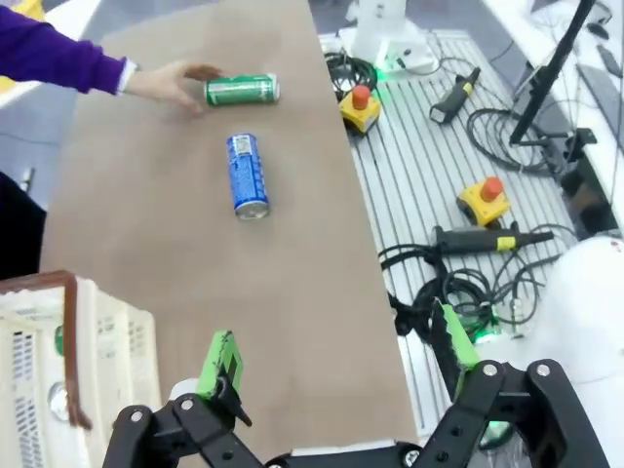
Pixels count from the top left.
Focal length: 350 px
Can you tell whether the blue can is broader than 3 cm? yes
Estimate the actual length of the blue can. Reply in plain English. I'd put the blue can at 14.0 cm.
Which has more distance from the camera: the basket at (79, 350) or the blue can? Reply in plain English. The blue can is farther.
